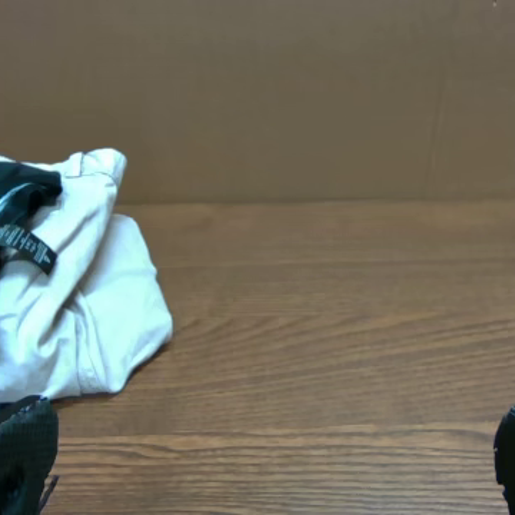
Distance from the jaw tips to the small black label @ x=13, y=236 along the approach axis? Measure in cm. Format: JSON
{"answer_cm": 21.8}
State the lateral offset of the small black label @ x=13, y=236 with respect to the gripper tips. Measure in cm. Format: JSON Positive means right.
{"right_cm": -18.2}
